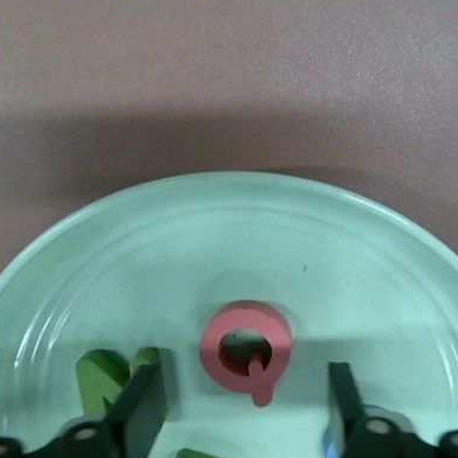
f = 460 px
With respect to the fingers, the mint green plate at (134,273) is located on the left.
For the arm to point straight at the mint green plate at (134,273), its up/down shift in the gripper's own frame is forty millimetres up.
